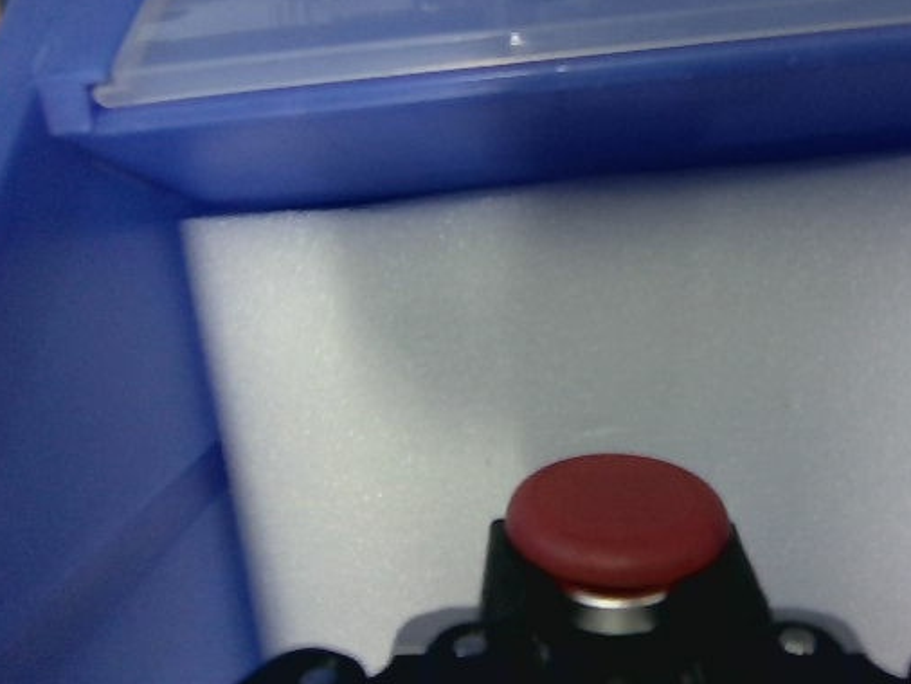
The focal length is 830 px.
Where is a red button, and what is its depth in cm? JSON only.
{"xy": [616, 519], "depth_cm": 14.0}
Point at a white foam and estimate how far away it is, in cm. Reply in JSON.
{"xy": [573, 321], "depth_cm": 18.6}
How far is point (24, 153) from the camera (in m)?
0.138
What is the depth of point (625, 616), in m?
0.123
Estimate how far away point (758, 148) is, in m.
0.174
